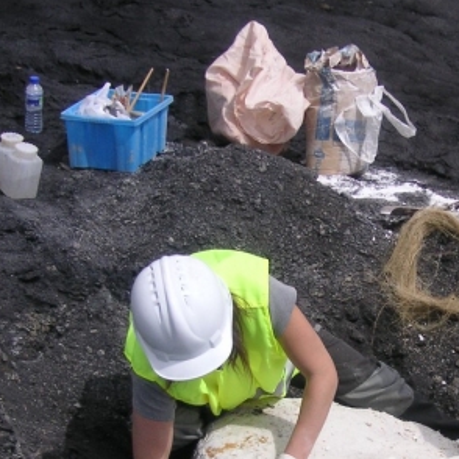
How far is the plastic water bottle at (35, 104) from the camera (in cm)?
477.7
